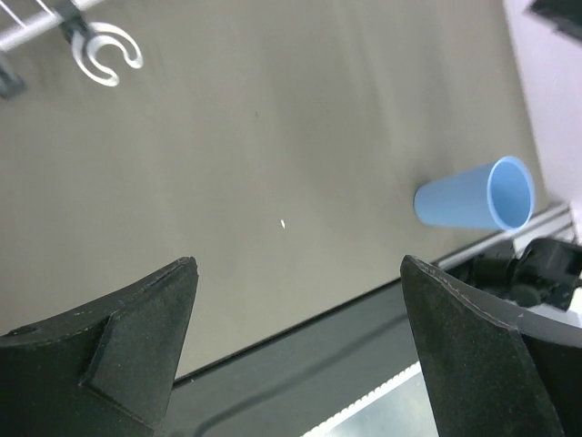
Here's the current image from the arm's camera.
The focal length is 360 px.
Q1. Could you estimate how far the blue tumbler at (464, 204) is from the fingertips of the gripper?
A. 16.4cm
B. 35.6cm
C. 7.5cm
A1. B.

